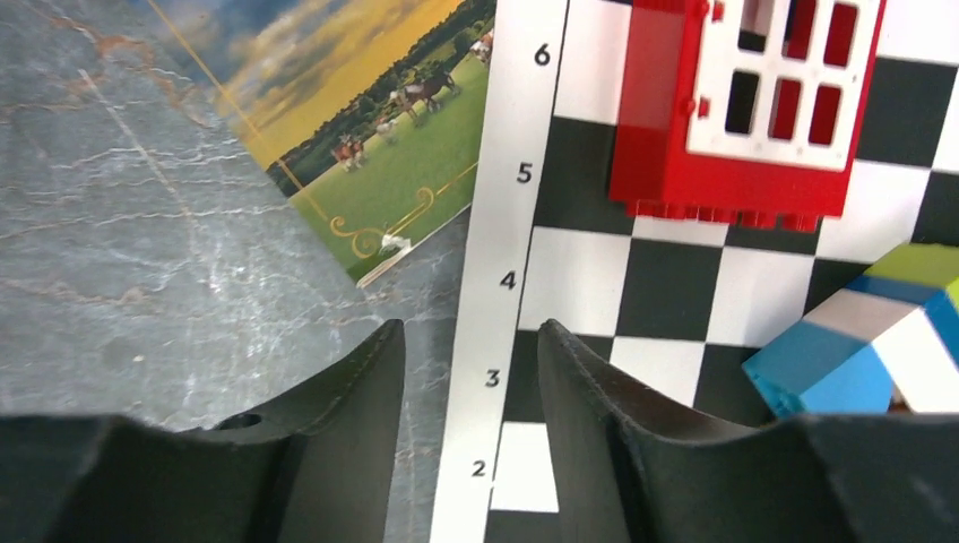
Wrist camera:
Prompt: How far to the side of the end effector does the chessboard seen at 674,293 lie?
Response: Right 7.5 centimeters.

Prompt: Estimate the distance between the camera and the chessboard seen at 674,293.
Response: 18.1 centimeters.

